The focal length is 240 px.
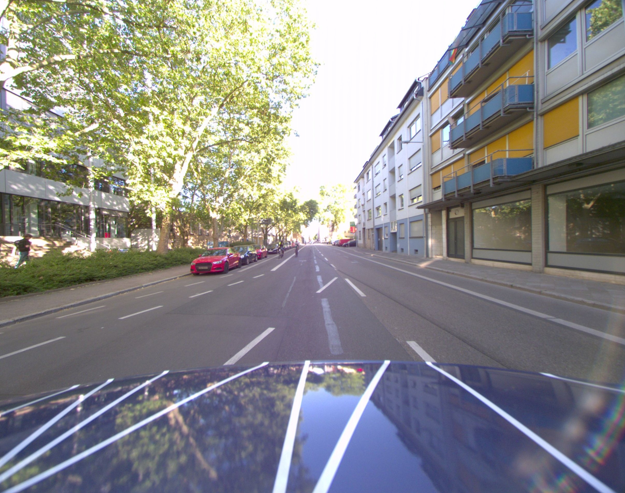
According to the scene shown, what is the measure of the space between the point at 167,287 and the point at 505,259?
14.9 m

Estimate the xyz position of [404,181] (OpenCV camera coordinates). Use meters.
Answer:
(8.49, -5.95, 21.65)

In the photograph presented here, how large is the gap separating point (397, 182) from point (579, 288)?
17960mm

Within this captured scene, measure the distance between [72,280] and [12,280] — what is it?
1622 mm

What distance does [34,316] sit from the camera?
19.0ft

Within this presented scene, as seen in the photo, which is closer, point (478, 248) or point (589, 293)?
point (589, 293)

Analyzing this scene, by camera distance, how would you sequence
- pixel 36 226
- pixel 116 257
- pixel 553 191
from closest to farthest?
1. pixel 553 191
2. pixel 116 257
3. pixel 36 226

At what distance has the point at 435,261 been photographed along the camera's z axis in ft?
51.6

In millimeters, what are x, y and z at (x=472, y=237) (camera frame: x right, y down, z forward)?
(8705, -503, 12982)

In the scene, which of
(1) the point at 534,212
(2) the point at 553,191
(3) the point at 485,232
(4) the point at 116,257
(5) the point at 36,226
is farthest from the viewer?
(5) the point at 36,226

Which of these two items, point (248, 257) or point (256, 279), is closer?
point (256, 279)

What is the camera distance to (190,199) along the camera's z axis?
37.4m

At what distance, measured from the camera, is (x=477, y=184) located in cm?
1033

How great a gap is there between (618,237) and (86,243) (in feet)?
128

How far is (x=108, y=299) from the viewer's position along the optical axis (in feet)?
25.0

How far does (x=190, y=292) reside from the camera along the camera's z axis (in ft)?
27.6

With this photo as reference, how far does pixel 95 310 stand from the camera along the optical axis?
21.4 feet

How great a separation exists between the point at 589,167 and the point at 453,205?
24.3 ft

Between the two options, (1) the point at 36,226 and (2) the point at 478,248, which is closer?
(2) the point at 478,248

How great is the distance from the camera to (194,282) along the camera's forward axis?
35.7ft

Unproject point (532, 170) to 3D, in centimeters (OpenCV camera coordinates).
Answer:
(840, -292, 911)

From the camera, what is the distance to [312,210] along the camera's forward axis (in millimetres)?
49650

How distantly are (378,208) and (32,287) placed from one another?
30893 millimetres
